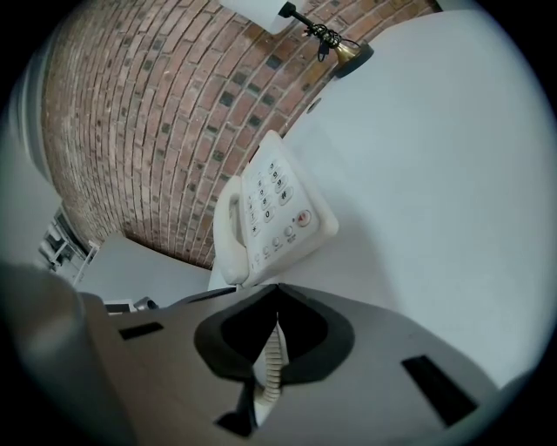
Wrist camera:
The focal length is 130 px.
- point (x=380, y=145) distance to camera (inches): 3.8
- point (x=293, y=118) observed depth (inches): 14.5
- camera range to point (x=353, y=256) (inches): 3.6
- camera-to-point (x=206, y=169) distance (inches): 18.2
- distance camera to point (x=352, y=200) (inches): 4.3
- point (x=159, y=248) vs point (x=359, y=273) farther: point (x=159, y=248)
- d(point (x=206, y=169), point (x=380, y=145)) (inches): 21.3
